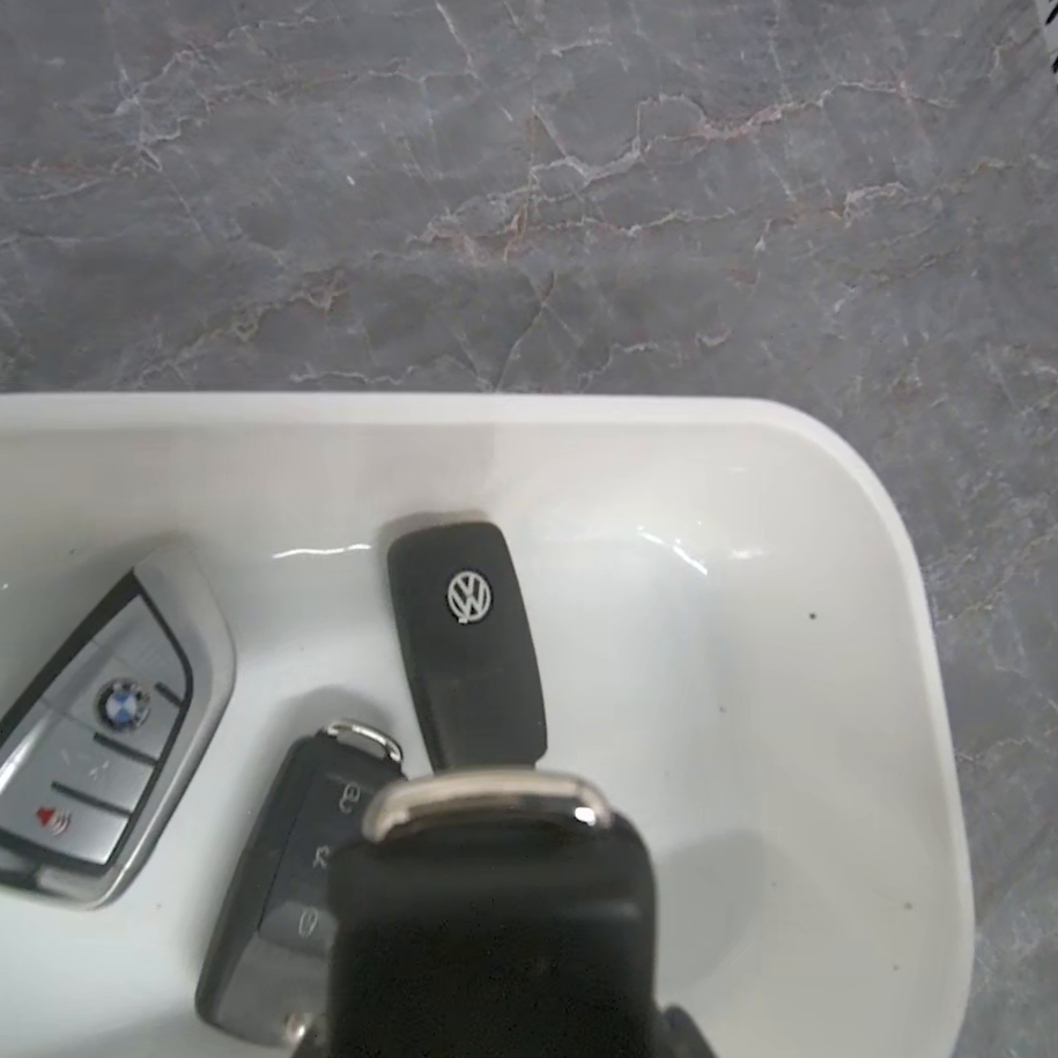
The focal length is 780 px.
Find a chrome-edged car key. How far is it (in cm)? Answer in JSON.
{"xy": [52, 815], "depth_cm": 16.3}
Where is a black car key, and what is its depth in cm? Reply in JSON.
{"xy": [260, 993], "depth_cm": 17.1}
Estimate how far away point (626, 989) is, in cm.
7.5
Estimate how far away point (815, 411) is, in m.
0.28
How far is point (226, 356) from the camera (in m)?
0.20
